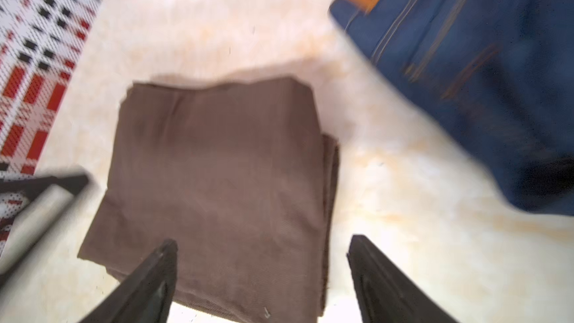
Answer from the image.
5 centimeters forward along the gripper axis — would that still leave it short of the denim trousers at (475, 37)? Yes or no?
yes

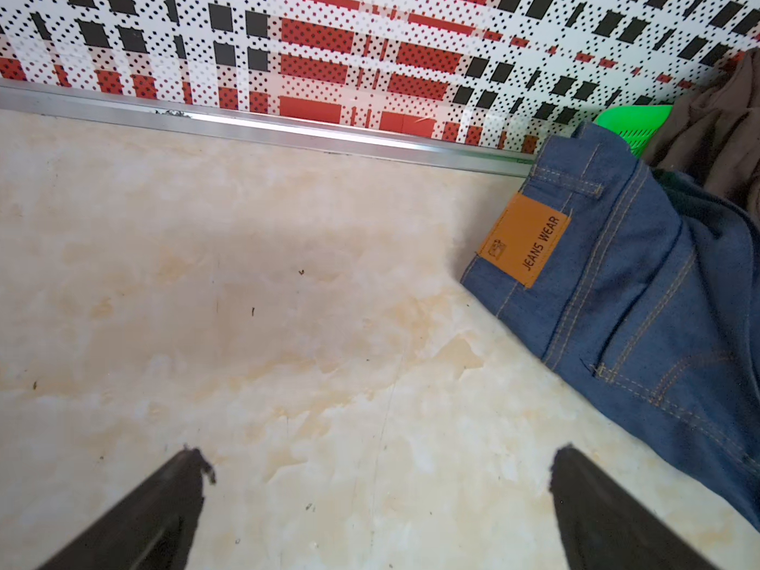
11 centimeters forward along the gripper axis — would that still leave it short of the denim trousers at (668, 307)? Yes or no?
yes

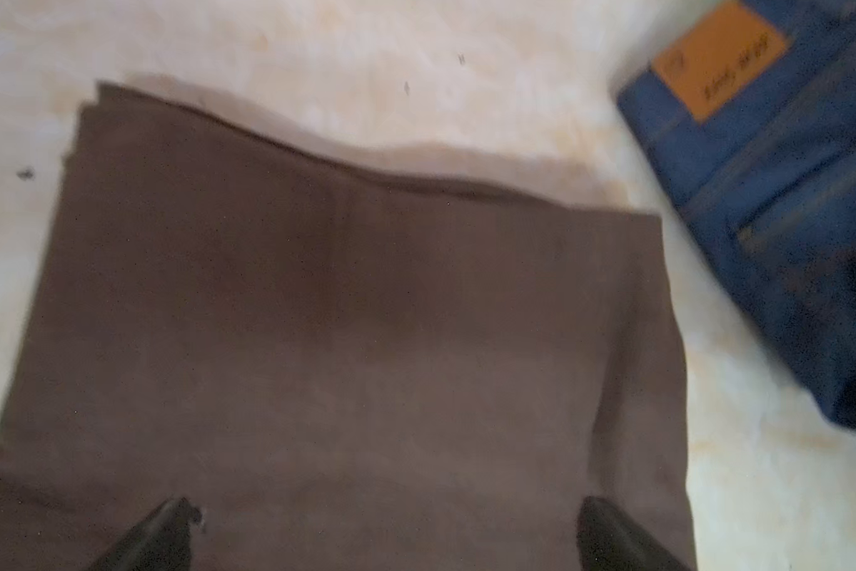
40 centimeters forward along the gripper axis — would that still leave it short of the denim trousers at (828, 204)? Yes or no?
no

